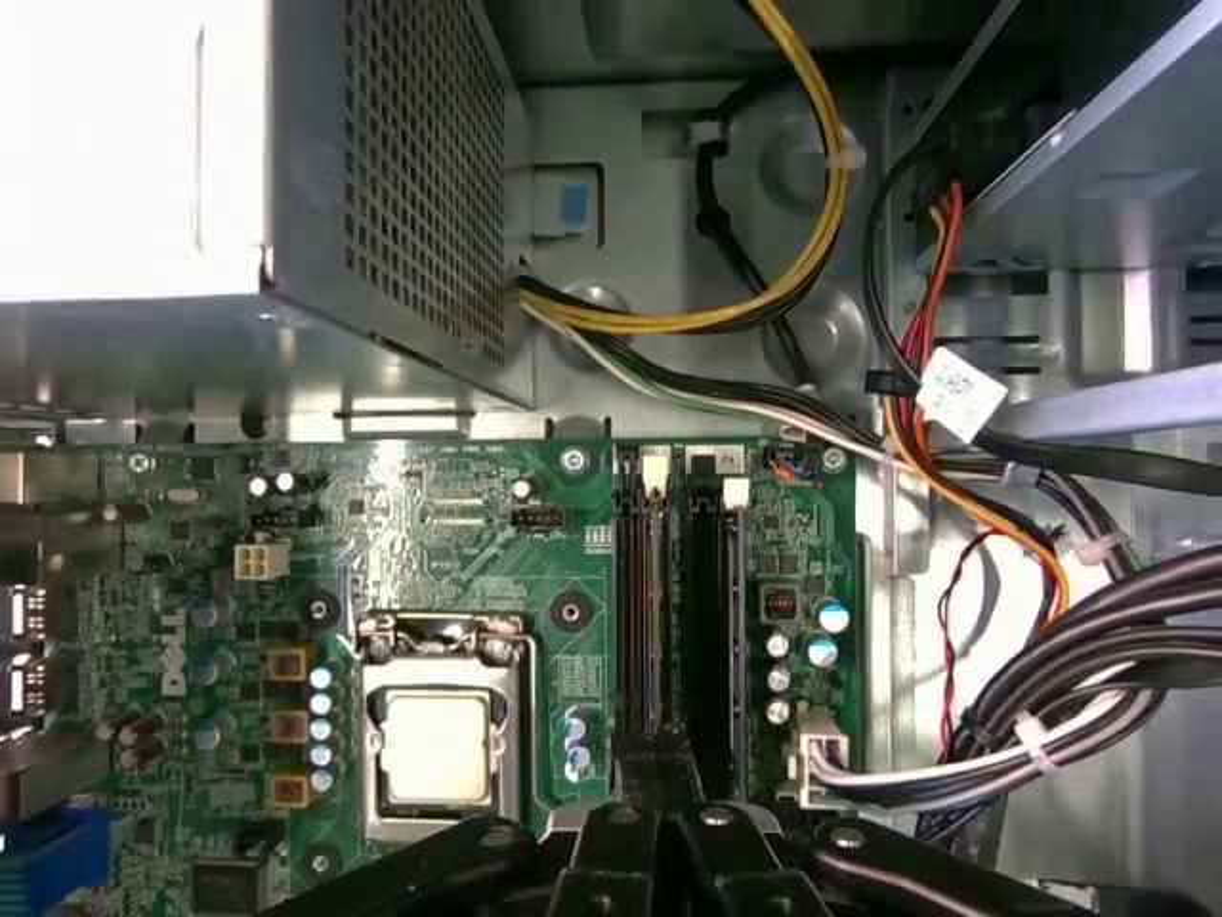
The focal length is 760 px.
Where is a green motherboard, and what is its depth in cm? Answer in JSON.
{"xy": [569, 591], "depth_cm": 21.6}
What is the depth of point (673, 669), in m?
0.210
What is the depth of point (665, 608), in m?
0.212
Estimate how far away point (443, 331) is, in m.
0.139
